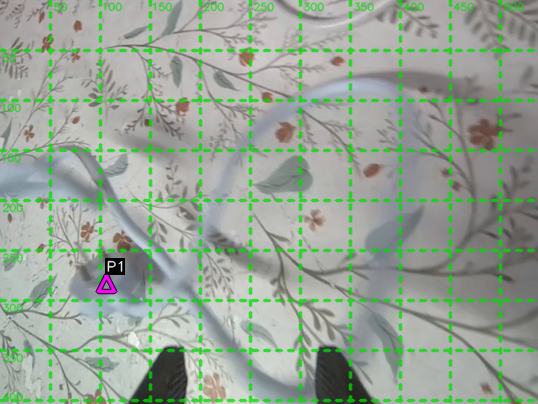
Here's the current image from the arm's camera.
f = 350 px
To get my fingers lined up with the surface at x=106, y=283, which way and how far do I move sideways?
92 mm left
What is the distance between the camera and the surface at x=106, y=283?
approximately 220 mm
